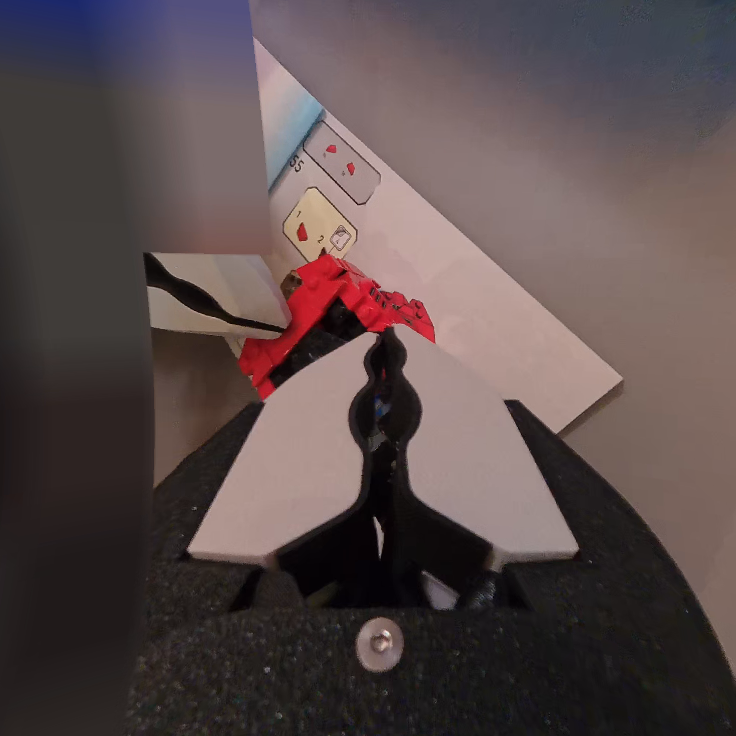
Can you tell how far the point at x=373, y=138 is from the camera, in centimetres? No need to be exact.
~19 centimetres
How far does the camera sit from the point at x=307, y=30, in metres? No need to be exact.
~0.22 metres
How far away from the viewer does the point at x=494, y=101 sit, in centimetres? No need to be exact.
~16 centimetres
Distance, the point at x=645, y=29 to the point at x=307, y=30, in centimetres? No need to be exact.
~16 centimetres
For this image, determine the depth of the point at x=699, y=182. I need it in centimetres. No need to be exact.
~12 centimetres
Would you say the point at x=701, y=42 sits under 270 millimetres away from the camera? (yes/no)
yes
